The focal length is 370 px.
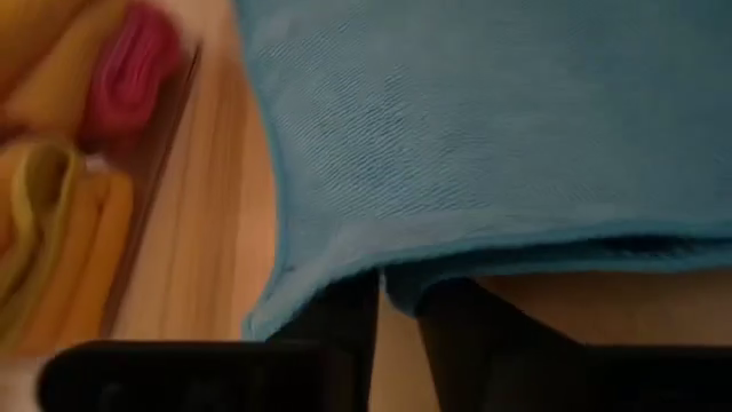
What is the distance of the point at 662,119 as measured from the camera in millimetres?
99

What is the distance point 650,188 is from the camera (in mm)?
94

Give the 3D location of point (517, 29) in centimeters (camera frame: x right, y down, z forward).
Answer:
(5.2, -6.3, 12.8)

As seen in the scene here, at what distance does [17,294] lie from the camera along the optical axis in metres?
0.169

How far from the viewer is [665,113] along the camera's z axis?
0.099 m

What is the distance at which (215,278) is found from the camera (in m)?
0.161

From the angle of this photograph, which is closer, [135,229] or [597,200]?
[597,200]

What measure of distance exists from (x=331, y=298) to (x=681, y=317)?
80 millimetres

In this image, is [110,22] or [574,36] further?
[110,22]

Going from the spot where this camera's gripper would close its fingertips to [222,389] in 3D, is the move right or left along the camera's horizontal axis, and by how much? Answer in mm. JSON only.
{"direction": "left", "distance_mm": 24}

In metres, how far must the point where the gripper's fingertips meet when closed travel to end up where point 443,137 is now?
0.045

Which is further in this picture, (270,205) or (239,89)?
(239,89)

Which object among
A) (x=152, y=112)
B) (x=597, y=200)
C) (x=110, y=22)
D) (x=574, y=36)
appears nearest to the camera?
(x=597, y=200)

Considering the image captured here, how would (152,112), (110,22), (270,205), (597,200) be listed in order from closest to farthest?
1. (597,200)
2. (270,205)
3. (110,22)
4. (152,112)

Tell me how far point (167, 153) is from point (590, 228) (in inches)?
8.70

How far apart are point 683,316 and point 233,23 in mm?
266

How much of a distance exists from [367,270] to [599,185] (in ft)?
0.216

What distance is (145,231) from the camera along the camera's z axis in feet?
0.657

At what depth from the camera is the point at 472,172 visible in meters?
0.110

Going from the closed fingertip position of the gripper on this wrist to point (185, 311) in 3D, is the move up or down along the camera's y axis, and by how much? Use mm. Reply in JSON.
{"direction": "down", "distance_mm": 26}

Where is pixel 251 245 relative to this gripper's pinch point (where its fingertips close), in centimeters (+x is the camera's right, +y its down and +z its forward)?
(-6.0, -0.4, 4.9)

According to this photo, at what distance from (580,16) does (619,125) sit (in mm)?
42

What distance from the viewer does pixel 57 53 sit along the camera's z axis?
0.594 ft

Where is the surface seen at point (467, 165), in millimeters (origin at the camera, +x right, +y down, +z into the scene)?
(30, -13, 112)

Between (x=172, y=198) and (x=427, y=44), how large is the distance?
15.2 centimetres

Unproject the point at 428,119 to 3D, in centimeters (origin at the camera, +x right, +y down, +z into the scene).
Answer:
(2.0, -3.0, 12.4)

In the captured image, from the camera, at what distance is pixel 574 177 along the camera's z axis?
0.333ft
